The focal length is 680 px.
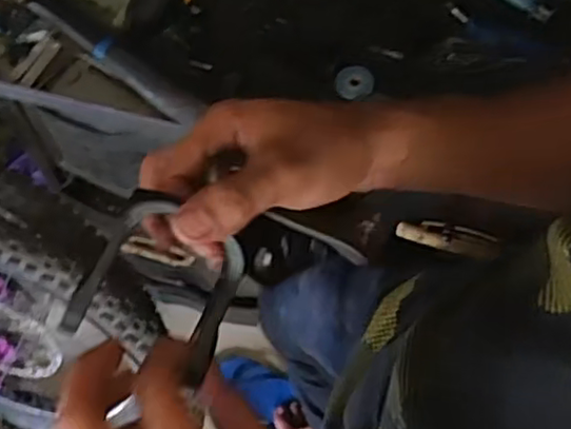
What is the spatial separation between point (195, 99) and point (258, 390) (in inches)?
33.96

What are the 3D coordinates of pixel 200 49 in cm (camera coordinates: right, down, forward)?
(-8.8, -17.0, 67.5)

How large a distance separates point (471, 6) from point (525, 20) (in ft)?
0.179

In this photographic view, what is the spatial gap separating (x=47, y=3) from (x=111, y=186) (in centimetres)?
28.3

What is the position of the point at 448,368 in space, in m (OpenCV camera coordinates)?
(0.085, 0.080, 0.394)

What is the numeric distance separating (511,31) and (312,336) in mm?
392

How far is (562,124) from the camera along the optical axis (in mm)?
437

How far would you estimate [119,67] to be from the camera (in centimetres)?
63.5

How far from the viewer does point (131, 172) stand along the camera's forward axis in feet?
2.745

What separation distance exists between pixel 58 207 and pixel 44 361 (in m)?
0.375

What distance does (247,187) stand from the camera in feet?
1.058

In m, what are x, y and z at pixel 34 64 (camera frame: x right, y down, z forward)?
(-0.262, -0.155, 0.664)

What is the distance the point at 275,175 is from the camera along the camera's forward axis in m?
0.327

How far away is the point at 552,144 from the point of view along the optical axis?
0.438 metres

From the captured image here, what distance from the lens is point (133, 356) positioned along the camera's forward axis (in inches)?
35.55

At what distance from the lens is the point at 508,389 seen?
1.109ft

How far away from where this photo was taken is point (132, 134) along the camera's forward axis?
68.6 cm
